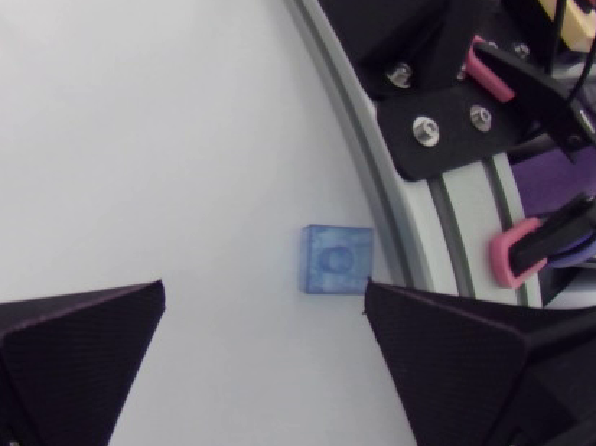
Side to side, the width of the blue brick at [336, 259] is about 3.3 centimetres.
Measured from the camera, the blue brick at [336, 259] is 14.5 centimetres away.
